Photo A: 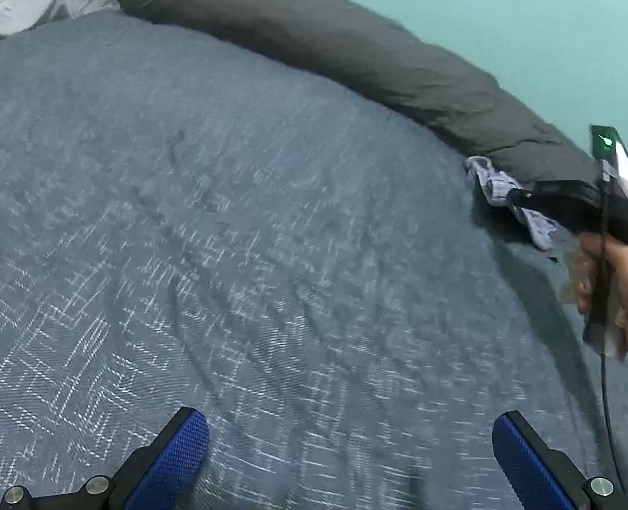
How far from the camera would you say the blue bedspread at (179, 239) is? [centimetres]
19.5 centimeters.
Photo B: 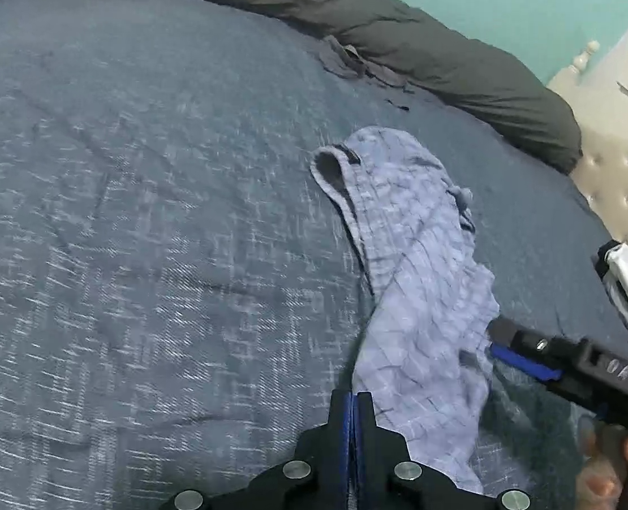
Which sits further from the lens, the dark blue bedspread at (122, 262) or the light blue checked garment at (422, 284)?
The light blue checked garment.
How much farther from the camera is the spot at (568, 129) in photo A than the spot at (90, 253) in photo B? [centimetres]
67.6 centimeters.
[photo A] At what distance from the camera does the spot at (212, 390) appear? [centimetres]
13.9 centimeters.
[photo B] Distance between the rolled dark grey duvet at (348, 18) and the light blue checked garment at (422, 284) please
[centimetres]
70.4 centimeters.
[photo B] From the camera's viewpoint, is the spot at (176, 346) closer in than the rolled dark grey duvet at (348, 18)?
Yes.
